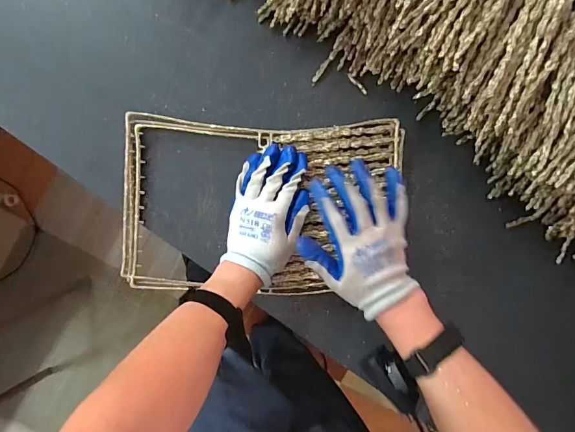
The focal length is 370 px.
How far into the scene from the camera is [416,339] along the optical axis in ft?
1.295

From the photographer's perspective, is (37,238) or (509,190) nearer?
(509,190)

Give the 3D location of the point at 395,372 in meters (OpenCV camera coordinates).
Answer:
(0.116, 0.167, 0.400)

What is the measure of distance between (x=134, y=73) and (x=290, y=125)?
8.48 inches

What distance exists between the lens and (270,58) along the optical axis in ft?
1.668

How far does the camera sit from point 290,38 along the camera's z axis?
50.6 cm

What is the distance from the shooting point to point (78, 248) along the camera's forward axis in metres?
1.210

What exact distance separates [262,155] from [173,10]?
0.718 ft

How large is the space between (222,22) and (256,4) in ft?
0.168

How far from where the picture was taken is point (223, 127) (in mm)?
496

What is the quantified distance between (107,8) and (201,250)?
33.5 centimetres

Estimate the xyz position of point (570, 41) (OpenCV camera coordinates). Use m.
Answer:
(0.322, -0.197, 0.423)

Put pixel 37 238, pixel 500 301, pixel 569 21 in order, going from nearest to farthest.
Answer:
pixel 569 21 < pixel 500 301 < pixel 37 238

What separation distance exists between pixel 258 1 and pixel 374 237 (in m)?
0.348

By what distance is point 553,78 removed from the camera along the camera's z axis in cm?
42.5

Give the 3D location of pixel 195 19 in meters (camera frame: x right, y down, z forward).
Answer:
(-0.120, -0.258, 0.491)

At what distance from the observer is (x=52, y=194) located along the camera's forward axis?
112.9 centimetres

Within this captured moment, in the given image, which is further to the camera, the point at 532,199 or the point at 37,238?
the point at 37,238

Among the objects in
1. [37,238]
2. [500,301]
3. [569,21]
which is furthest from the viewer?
[37,238]

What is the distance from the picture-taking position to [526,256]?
21.77 inches

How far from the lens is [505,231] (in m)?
0.550

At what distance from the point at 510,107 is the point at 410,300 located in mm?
252

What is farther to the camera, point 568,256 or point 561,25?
point 568,256
